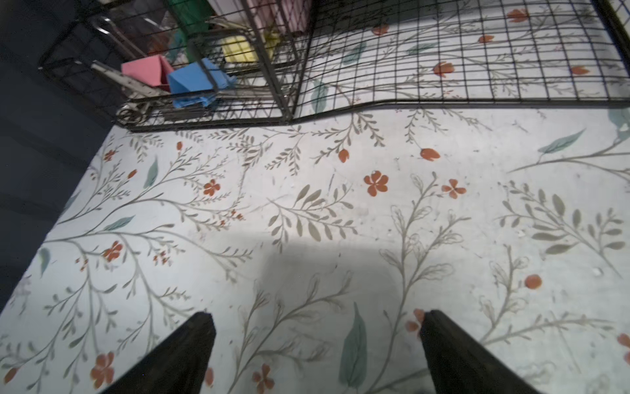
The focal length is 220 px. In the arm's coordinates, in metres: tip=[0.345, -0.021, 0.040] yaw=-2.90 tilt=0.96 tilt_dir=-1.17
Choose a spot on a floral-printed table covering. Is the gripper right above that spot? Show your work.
Floral-printed table covering: at (325, 229)
Going straight down, the gripper lands at: (327, 320)
Offset right in the image ≈ 0.001 m
Offset up in the image ≈ 0.048 m
Image right, in the arm's axes = (cos(yaw), sin(yaw)) = (cos(-2.90), sin(-2.90)) = (-0.971, -0.239)
Image up, in the arm's axes = (-sin(yaw), cos(yaw)) = (0.239, -0.971)
Move = offset right * image right + offset up * image up = 0.001 * (-0.971, -0.239) + 0.048 * (0.239, -0.971) = (0.011, -0.047) m
Target = tip + move = (0.345, -0.021) + (0.011, -0.047) = (0.356, -0.068) m
Length of the move = sqrt(0.011^2 + (-0.047)^2) = 0.048 m
Lined up (within 0.02 m)? 0.048 >= 0.02, so no
